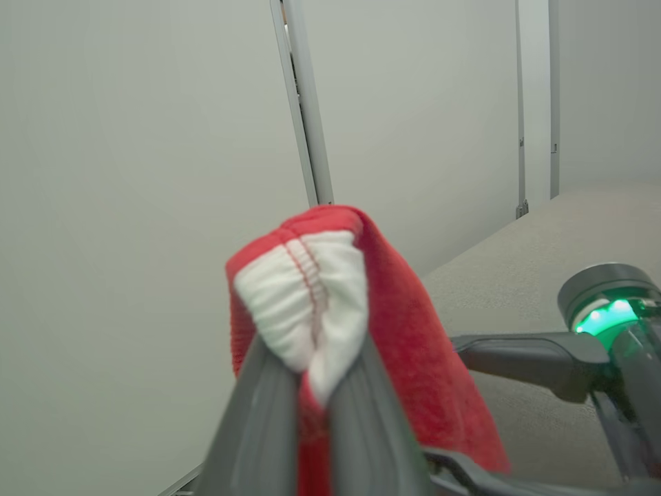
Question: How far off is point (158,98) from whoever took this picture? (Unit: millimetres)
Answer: From the viewpoint of this photo, point (158,98) is 537 mm away.

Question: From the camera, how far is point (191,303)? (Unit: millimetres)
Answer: The camera is separated from point (191,303) by 630 mm.

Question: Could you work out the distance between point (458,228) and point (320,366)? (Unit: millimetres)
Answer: Between point (458,228) and point (320,366), the distance is 1237 mm.

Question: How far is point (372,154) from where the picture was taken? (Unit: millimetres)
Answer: The distance between the lens and point (372,154) is 875 mm.

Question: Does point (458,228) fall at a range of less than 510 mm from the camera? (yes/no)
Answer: no

